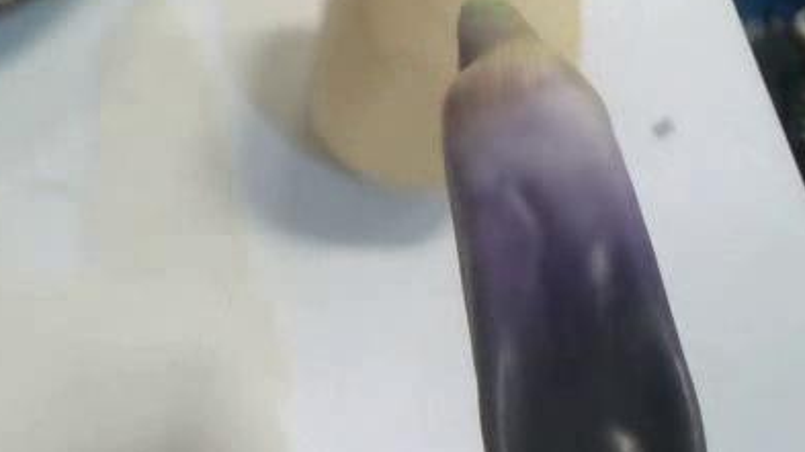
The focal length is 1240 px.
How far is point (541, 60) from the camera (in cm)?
18.4
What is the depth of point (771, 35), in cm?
79.0
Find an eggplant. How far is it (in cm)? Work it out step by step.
Location: (592, 430)
Opposite edges: (480, 385), (681, 348)
Size in the image = √((681 - 480)² + (385 - 348)²) = 204 px
Real size ≈ 2.7 cm
Depth = focal length · real size / size in the image = 1240 · 2.7 / 204 = 16.4 cm
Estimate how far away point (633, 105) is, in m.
0.398
